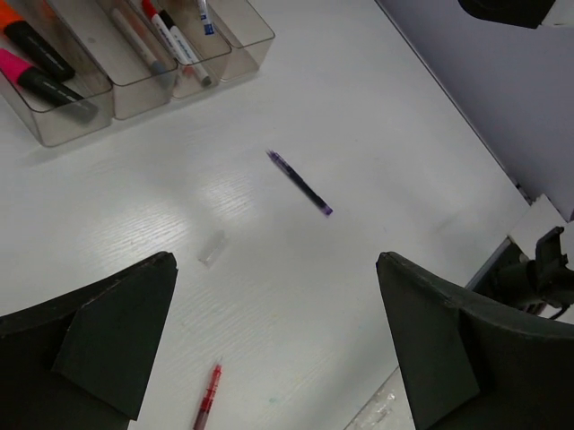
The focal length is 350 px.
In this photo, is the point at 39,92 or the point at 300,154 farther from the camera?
the point at 300,154

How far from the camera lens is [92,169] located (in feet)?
1.199

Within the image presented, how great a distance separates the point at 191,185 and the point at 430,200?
0.380 meters

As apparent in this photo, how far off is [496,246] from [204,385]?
0.523 meters

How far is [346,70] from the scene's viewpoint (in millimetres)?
610

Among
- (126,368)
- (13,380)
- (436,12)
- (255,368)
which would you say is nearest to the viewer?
(13,380)

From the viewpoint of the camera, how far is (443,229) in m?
0.558

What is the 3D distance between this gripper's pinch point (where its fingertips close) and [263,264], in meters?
0.259

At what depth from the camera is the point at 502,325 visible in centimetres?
6.9

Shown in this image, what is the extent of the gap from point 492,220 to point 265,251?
44.6 cm

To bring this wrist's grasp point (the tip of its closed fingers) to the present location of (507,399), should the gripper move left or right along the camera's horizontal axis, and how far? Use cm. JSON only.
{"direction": "right", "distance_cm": 4.7}

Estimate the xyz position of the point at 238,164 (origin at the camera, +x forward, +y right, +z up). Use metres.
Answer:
(0.443, -0.065, 0.070)

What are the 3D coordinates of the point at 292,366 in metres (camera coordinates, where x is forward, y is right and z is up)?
(0.374, 0.004, -0.157)

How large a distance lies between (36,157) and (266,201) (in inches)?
9.70

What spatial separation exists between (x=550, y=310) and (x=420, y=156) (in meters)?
0.333

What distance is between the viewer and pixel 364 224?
49.2cm

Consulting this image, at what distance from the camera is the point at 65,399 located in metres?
0.079

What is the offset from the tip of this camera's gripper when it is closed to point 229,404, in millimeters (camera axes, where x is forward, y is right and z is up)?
(185, -52, -161)

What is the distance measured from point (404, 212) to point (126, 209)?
384 mm

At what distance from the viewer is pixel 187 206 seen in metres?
0.394

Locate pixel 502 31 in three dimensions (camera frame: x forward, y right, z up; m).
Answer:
(0.655, 0.402, 0.356)

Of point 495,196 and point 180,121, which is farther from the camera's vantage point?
point 495,196

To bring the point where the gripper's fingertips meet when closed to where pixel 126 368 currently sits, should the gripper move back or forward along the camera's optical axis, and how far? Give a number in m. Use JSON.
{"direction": "back", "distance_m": 0.043}

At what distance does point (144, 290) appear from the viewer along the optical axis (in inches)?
4.74

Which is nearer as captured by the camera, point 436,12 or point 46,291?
point 46,291

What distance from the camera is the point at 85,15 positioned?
0.433 meters

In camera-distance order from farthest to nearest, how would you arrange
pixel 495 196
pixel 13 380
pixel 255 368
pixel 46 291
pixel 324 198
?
pixel 495 196 → pixel 324 198 → pixel 255 368 → pixel 46 291 → pixel 13 380
